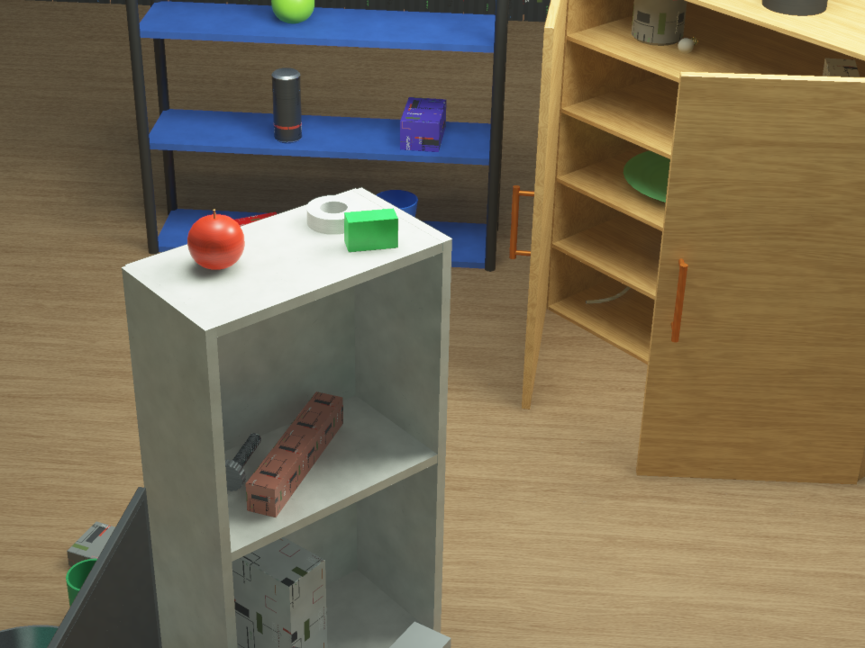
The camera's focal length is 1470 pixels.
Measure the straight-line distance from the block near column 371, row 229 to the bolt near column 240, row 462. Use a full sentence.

The estimated distance from the bolt near column 240, row 462 to the block near column 371, row 229 is 0.34m.

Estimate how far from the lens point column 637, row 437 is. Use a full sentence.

Seen from the camera, point column 637, row 437 lies at a depth of 2.38m.

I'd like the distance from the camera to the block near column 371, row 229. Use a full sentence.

By my estimate, the block near column 371, row 229 is 1.62m from the camera.

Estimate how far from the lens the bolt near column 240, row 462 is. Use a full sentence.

The camera sees the bolt near column 240, row 462 at a depth of 1.74m.

